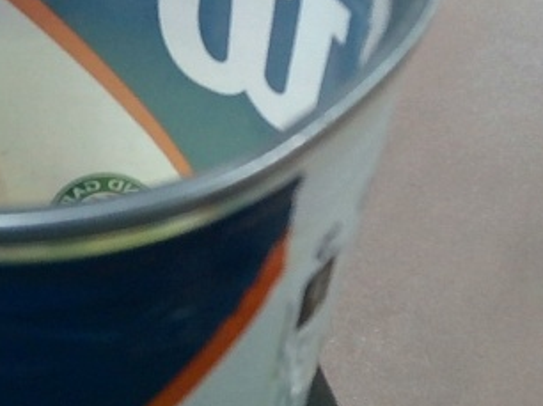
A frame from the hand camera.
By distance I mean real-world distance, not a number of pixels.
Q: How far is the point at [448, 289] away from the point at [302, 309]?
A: About 21.1 cm.
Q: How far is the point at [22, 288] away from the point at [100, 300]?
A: About 0.8 cm.
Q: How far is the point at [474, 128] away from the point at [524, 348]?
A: About 11.9 cm.
